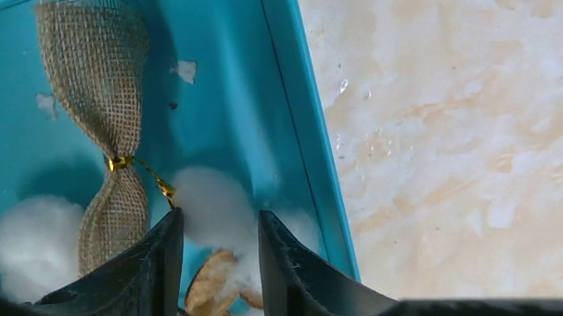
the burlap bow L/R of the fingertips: Left.
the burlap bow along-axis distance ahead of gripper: 2.5 cm.
